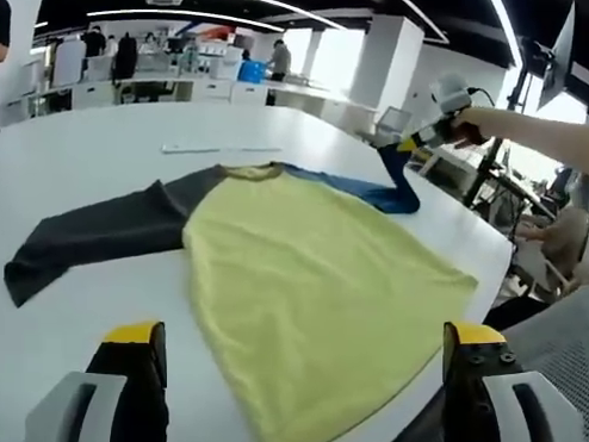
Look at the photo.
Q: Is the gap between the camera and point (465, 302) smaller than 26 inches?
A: Yes
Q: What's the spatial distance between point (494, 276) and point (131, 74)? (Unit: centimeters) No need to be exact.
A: roughly 262 centimeters
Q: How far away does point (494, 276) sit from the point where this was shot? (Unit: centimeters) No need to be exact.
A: The camera is 36 centimeters from point (494, 276).
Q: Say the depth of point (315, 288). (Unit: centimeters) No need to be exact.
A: Roughly 26 centimeters.
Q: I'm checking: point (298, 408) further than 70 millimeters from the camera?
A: Yes
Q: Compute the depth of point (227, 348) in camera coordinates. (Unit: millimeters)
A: It's roughly 185 millimeters from the lens.
